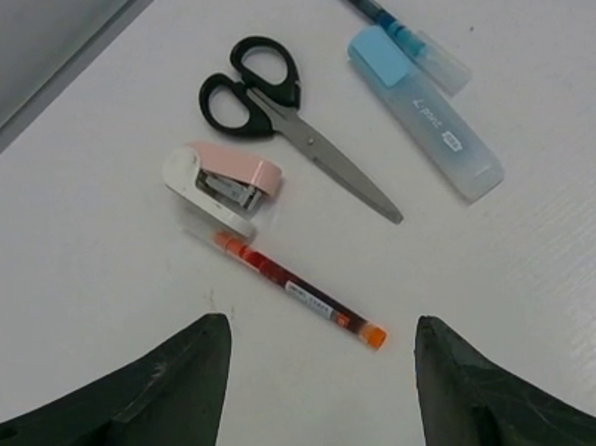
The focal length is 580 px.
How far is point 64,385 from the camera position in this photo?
1.161 feet

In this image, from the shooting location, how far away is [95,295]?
36.5cm

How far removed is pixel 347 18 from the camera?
34.7cm

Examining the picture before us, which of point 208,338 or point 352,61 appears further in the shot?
point 352,61

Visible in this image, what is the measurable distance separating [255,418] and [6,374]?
0.185 meters

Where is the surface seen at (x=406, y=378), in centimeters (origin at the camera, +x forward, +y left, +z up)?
(26.6, -5.1, -7.3)

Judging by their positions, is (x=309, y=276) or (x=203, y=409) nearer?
(x=203, y=409)

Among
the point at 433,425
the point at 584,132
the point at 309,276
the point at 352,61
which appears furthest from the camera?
the point at 352,61

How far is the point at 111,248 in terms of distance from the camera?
37.1 centimetres

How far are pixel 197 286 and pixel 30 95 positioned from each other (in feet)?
0.844

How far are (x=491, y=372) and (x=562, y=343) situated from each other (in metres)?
0.167

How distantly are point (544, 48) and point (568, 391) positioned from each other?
169 millimetres

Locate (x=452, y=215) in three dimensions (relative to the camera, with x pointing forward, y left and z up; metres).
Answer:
(0.281, -0.076, 0.004)

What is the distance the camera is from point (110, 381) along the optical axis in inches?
3.92

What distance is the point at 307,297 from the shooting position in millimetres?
292

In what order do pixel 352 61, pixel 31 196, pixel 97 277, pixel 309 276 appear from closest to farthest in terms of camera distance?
1. pixel 309 276
2. pixel 352 61
3. pixel 97 277
4. pixel 31 196

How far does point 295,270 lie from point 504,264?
10.8cm

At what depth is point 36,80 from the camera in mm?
491

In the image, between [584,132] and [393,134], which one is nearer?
[584,132]

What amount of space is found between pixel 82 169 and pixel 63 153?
0.99 inches

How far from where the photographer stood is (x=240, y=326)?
314 millimetres

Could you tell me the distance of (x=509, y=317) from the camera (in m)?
0.255

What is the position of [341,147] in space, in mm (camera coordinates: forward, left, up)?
(321, -25, 41)
